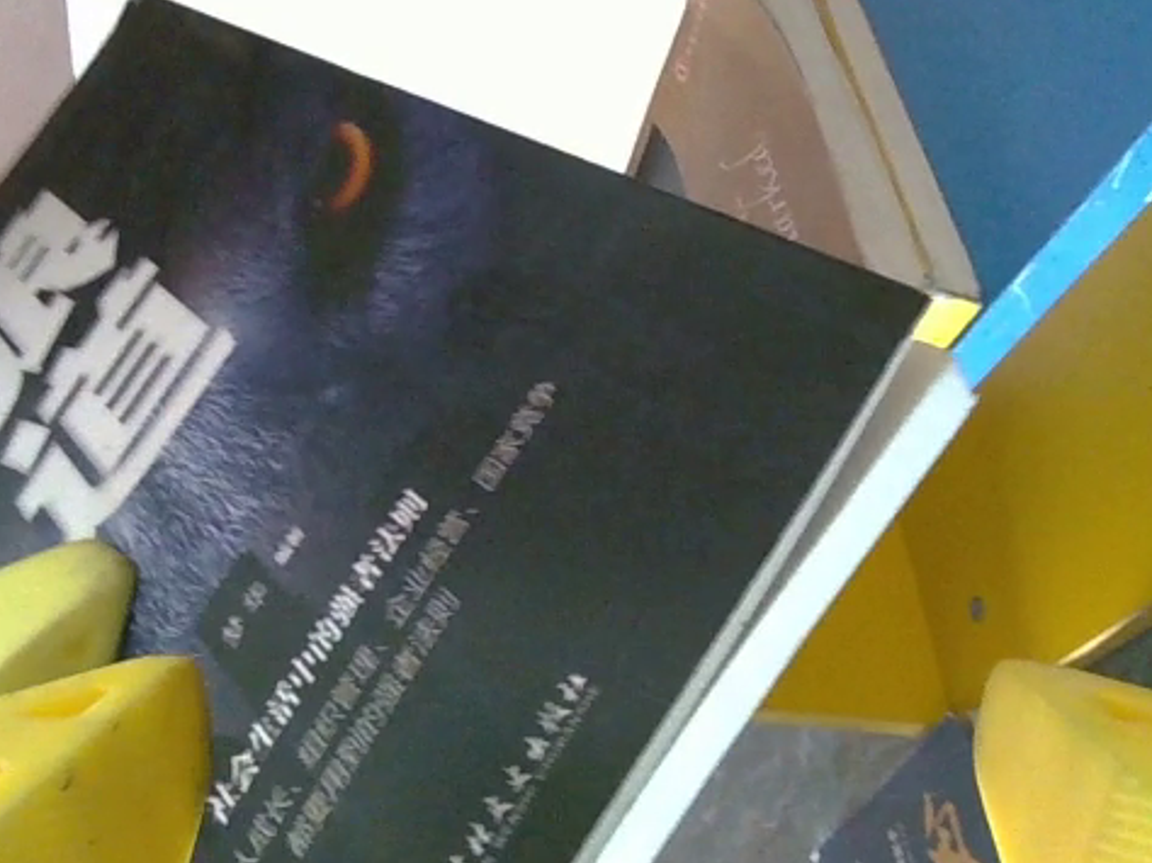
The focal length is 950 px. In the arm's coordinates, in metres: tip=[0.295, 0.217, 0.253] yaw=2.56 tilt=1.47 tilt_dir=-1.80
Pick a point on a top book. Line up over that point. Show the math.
Top book: pixel (489, 453)
Where the gripper would land: (670, 715)
Offset right in the image: about -0.009 m
Offset up in the image: about 0.035 m
Image right, in the arm's axes = (cos(yaw), sin(yaw)) = (cos(2.56), sin(2.56)) = (-0.836, 0.549)
Image up, in the arm's axes = (-sin(yaw), cos(yaw)) = (-0.549, -0.836)
Move = offset right * image right + offset up * image up = -0.009 * (-0.836, 0.549) + 0.035 * (-0.549, -0.836) = (-0.012, -0.034) m
Target = tip + move = (0.295, 0.217) + (-0.012, -0.034) = (0.283, 0.183) m
Length of the move = sqrt((-0.012)^2 + (-0.034)^2) = 0.036 m
Lined up before moving (within 0.02 m)? 0.036 >= 0.02, so no
